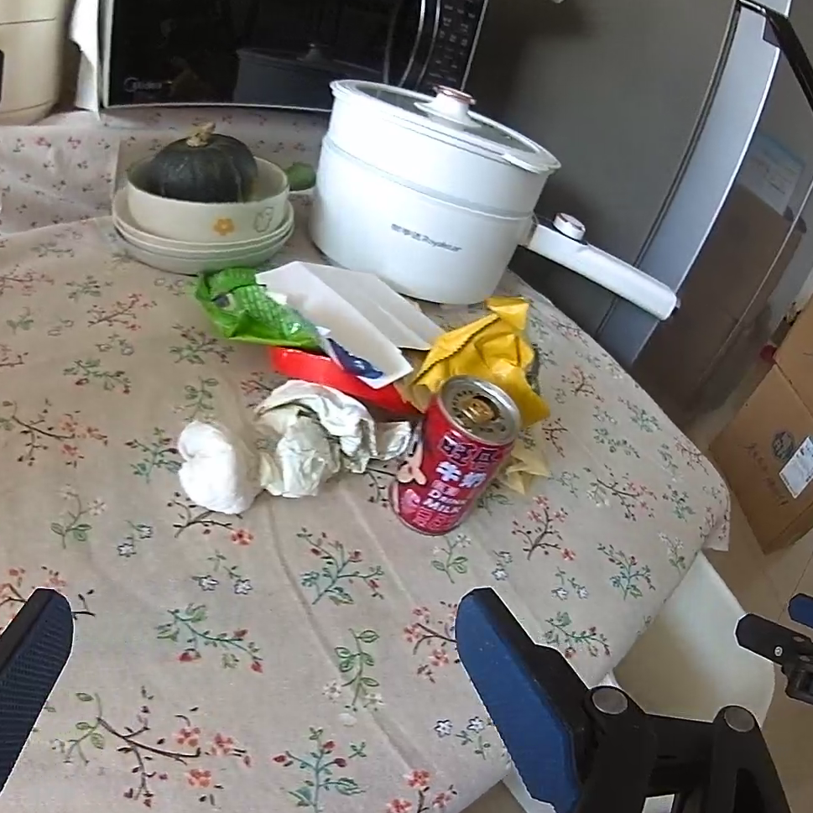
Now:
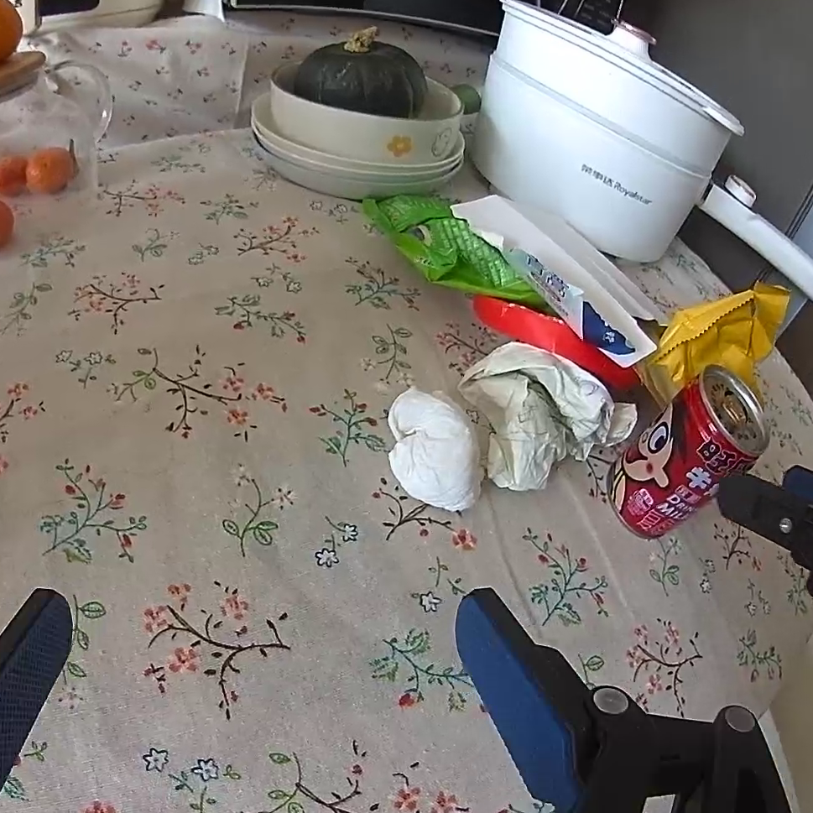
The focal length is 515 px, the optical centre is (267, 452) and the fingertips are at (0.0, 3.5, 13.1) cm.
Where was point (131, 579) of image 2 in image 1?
out of view
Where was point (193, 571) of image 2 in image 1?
[27, 560]
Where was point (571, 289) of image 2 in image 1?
[320, 329]
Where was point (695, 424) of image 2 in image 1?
[437, 424]
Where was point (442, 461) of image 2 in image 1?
[212, 473]
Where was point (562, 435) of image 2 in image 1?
[335, 451]
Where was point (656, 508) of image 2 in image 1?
[423, 504]
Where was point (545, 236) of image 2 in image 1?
[330, 290]
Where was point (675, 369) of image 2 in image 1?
[435, 385]
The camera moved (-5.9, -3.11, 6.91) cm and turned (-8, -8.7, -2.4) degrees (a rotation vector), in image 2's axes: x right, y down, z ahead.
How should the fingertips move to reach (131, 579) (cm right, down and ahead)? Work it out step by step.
Same point in image 1: out of view, so can't triangulate
Estimated depth ~ 19.5 cm
Right of the camera ~ -5.4 cm
Down from the camera ~ 5.0 cm
Offset = (right, down, depth) - fingertips = (-5.4, 5.0, 19.5) - (0.0, 3.5, 13.1) = (-5.4, 1.5, 6.4) cm
Is that point where the fingertips would close? no
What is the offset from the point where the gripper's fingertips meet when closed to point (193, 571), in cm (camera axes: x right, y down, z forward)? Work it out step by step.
Same point in image 1: (27, 560)
Lens distortion: too large to triangulate
Estimated depth ~ 19.9 cm
Right of the camera ~ -3.0 cm
Down from the camera ~ 4.7 cm
Offset = (right, down, depth) - fingertips = (-3.0, 4.7, 19.9) - (0.0, 3.5, 13.1) = (-3.0, 1.2, 6.8) cm
Is that point where the fingertips would close? no
